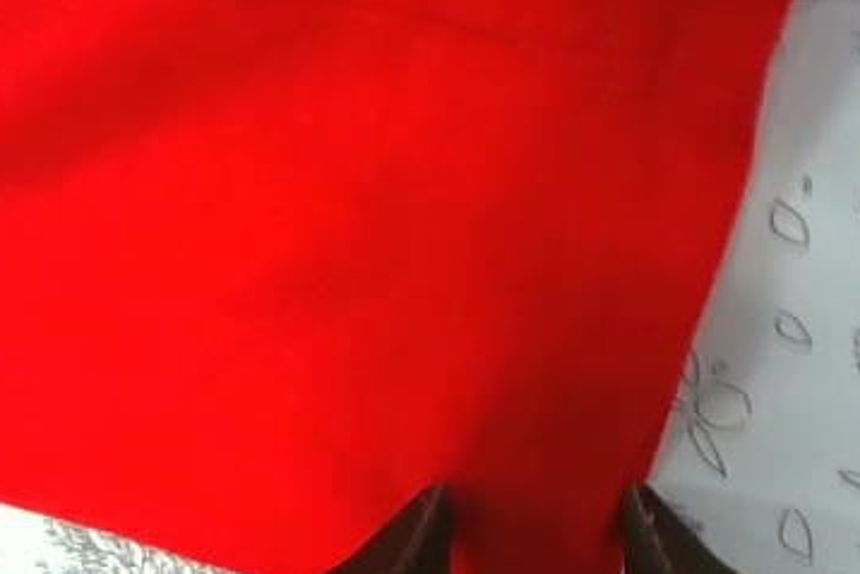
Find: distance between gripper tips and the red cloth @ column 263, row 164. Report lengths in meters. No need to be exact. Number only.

0.07

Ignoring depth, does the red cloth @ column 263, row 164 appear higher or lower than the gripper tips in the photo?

higher

